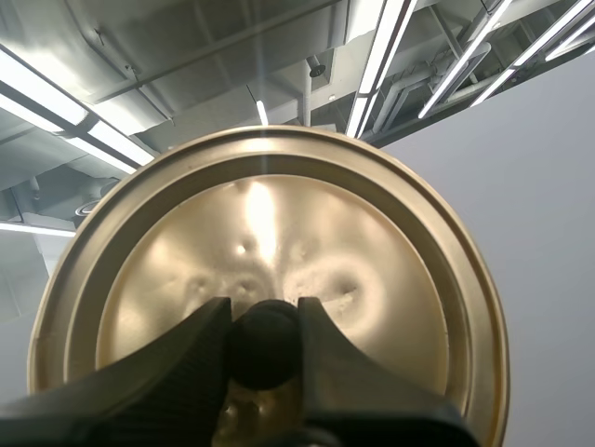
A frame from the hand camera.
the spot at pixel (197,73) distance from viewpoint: 2.3 m.
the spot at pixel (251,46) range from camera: 2.2 m.
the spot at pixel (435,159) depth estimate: 0.5 m.
